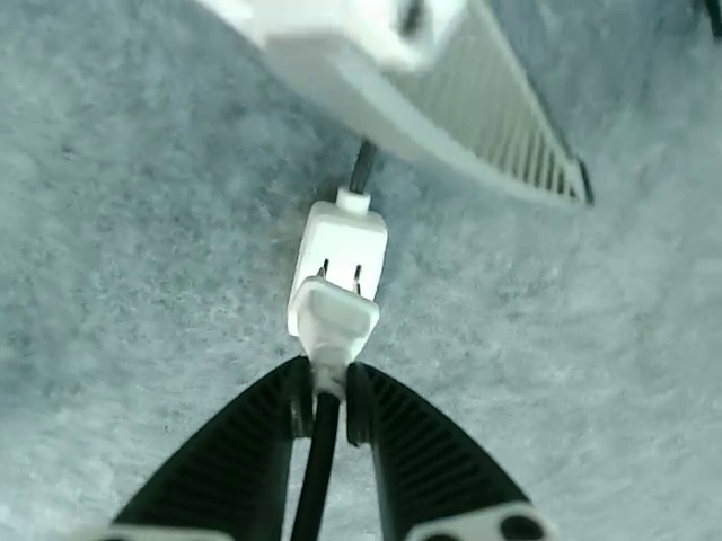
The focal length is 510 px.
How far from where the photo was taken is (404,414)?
106 millimetres

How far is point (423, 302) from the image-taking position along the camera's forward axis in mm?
213

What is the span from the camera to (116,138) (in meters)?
0.17

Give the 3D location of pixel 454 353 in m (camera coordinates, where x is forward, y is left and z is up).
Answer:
(0.226, -0.035, -0.036)

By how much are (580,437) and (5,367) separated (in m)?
0.26

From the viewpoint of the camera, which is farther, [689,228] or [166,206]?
[689,228]

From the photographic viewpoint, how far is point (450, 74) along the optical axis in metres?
0.07

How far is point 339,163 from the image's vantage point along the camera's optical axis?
0.18m

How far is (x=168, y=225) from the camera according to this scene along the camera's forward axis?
18.8cm

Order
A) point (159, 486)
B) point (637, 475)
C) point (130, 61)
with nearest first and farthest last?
point (159, 486), point (130, 61), point (637, 475)

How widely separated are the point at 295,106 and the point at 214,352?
0.11m

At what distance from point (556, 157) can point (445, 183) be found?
10.4 cm

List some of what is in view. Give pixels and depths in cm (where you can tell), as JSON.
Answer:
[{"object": "white two-prong plug", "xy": [334, 318], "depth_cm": 13.1}, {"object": "white outlet socket", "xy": [342, 241], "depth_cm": 17.3}, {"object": "plug cord", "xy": [316, 479]}]

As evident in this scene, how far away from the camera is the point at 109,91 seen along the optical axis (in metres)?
0.17

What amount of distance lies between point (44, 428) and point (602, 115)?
262 millimetres

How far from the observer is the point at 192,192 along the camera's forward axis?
0.603 ft

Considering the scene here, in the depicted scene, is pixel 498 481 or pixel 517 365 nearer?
pixel 498 481

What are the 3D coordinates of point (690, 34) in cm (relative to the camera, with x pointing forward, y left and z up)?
(17.8, -11.1, 8.3)
